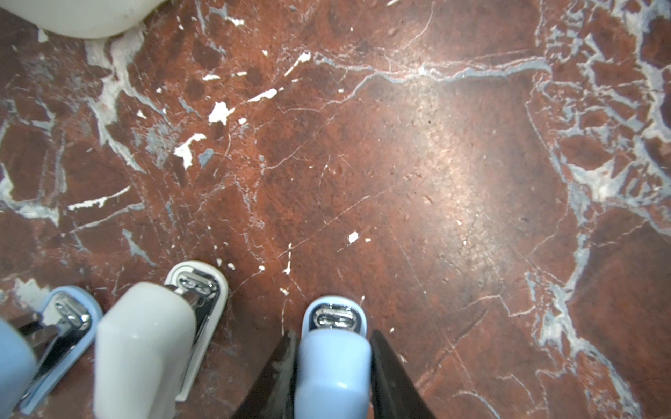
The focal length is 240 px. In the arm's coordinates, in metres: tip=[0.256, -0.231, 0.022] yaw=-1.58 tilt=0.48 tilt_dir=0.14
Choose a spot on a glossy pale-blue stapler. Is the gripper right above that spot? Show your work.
Glossy pale-blue stapler: pixel (54, 351)
Spot straight below the gripper: (332, 344)
Error right in the image ~ -0.128 m
Error up in the image ~ -0.009 m
Image right, in the arm's axes = (cos(yaw), sin(yaw)) = (cos(-1.58), sin(-1.58)) = (-0.009, -1.000)
Image up, in the arm's axes = (-sin(yaw), cos(yaw)) = (1.000, -0.009)
Move = error right * image right + error up * image up = -0.128 * (-0.009, -1.000) + (-0.009) * (1.000, -0.009) = (-0.008, 0.128) m
New position = tip + move = (0.256, -0.231) + (-0.008, 0.128) = (0.248, -0.103) m
Distance to move = sqrt((-0.008)**2 + 0.128**2) = 0.128 m
Lined up (within 0.02 m)? 0.128 >= 0.02, so no
